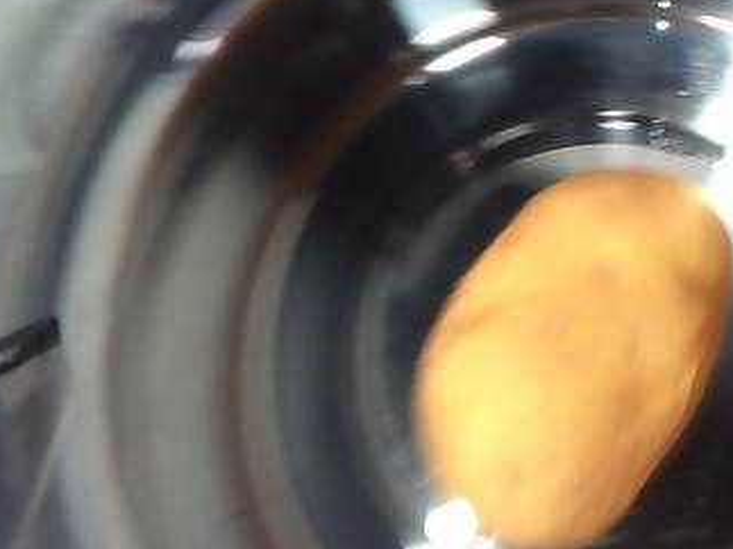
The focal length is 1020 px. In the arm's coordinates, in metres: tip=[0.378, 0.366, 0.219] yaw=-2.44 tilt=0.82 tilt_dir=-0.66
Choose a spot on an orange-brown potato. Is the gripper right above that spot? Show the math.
Orange-brown potato: pixel (575, 359)
Spot straight below the gripper: (517, 451)
Gap right in the image: about 0.013 m
Gap up in the image: about 0.017 m
Image right, in the arm's axes = (cos(yaw), sin(yaw)) = (cos(-2.44), sin(-2.44)) = (-0.764, -0.645)
Image up, in the arm's axes = (-sin(yaw), cos(yaw)) = (0.645, -0.764)
Move = gap right * image right + gap up * image up = 0.013 * (-0.764, -0.645) + 0.017 * (0.645, -0.764) = (0.001, -0.021) m
Goal = tip + move = (0.378, 0.366) + (0.001, -0.021) = (0.379, 0.345) m
Length of the move = sqrt(0.001^2 + (-0.021)^2) = 0.021 m
Lined up (within 0.02 m)? 0.021 >= 0.02, so no
